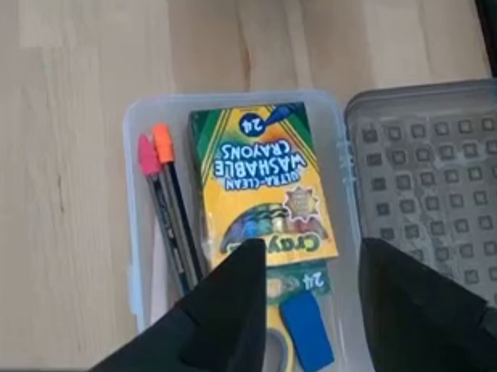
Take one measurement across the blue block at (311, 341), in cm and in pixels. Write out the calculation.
Actual size ≈ 5.0 cm
Endpoints: (292, 293), (322, 368)
Size in pixels = sqrt((322 - 292)^2 + (368 - 293)^2) = 81 px
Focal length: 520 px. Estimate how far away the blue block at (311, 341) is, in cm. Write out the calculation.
Distance from the camera = focal length * actual size / size in pixels = 520 * 5.0 / 81 = 32.1 cm
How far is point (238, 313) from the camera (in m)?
0.074
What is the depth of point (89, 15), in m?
0.341
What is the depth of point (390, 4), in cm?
39.6
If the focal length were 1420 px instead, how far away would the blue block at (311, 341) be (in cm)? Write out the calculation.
Distance from the camera = focal length * actual size / size in pixels = 1420 * 5.0 / 81 = 87.7 cm
